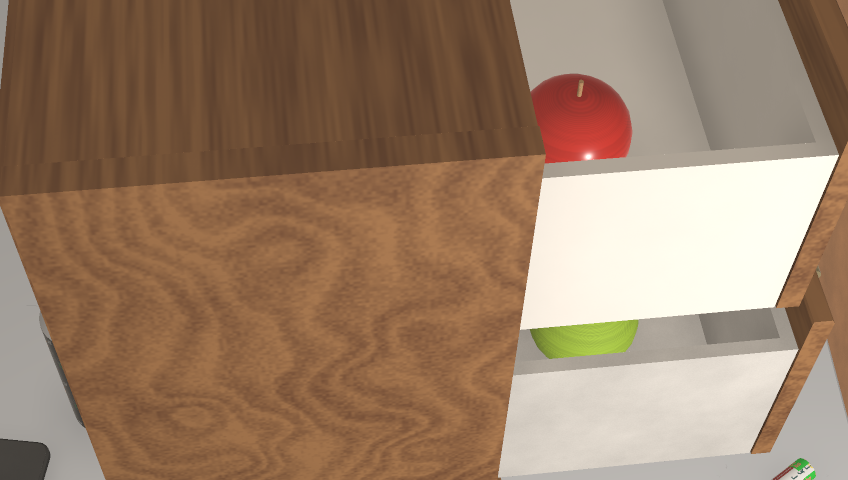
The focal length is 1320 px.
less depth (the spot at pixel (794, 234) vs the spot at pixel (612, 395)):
spot at pixel (794, 234)
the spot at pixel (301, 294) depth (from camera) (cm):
57
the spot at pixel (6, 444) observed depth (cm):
99
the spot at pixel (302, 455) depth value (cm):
69
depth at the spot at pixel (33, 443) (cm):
99
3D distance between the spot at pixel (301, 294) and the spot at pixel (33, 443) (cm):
50
